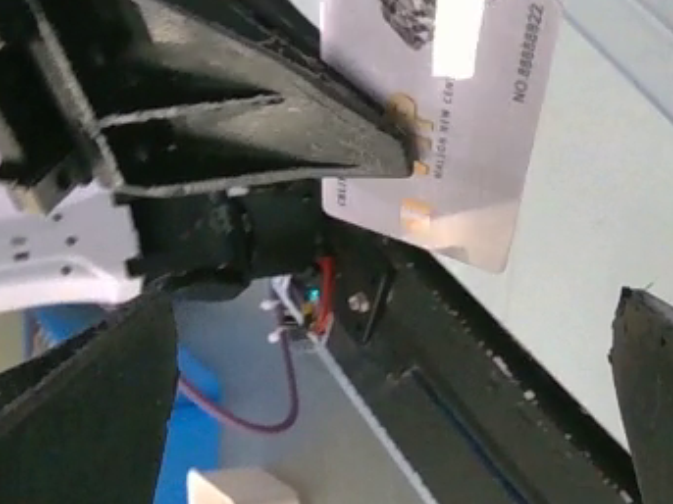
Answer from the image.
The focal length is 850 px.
Q1. Distance from camera to the surface at x=167, y=128: does it exceed 10 centimeters?
A1. yes

Q2. Pick the nearer of the surface at x=330, y=479 and the surface at x=103, y=14.
A2. the surface at x=103, y=14

Q3. camera to the surface at x=662, y=273 distance pls
(in centimeters)
A3. 38.8 centimeters

Q4. What is the depth value of the surface at x=526, y=257 (centimeters)?
A4. 46.3 centimeters

Q5. Which one is deeper in the image, the surface at x=391, y=99 or the surface at x=634, y=8?
A5. the surface at x=634, y=8

